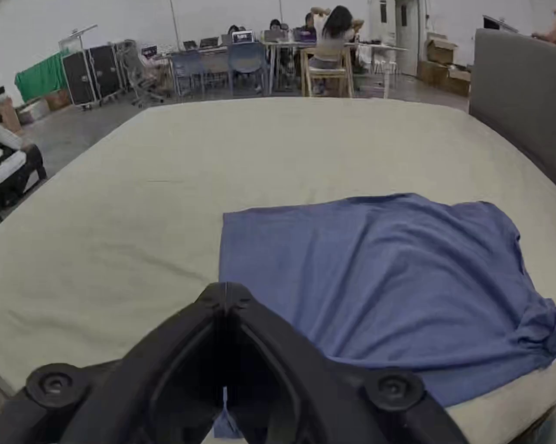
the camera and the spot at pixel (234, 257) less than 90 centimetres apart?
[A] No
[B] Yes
[B]
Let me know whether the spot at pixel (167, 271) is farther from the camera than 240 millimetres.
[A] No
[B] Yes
[B]
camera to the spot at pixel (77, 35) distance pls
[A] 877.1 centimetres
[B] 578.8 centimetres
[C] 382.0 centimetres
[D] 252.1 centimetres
[C]
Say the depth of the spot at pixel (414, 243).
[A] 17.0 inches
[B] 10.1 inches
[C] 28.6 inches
[A]
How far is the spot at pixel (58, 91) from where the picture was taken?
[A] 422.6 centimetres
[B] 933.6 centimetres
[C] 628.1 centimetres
[A]
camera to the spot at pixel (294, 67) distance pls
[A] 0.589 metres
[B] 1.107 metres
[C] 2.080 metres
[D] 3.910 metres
[D]
